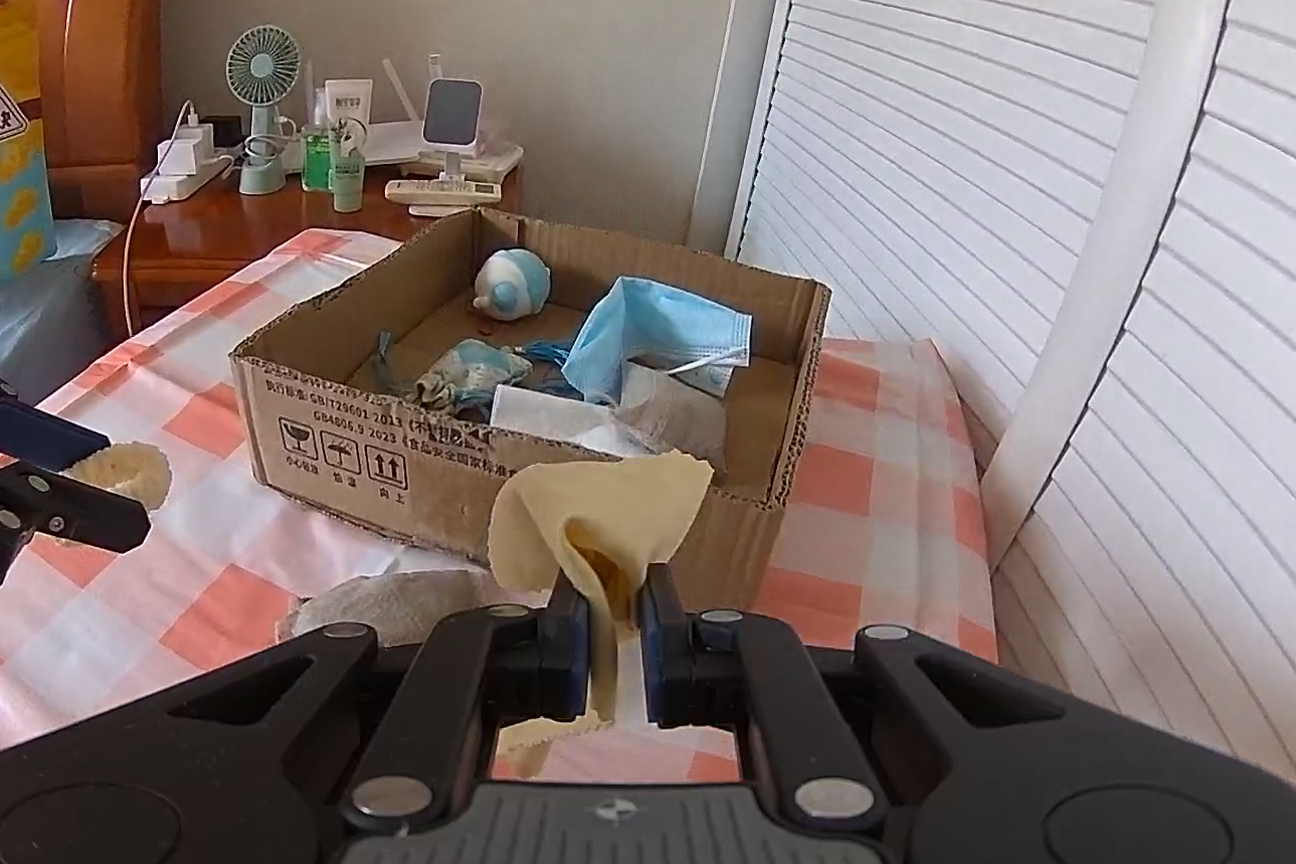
Turn this picture through a half turn: is the box at (419, 477) then on the right or left of it?
Answer: right
If the camera pans steadily, which direction, right or left, keeps the box at (419, 477) in view the longest?
Answer: left
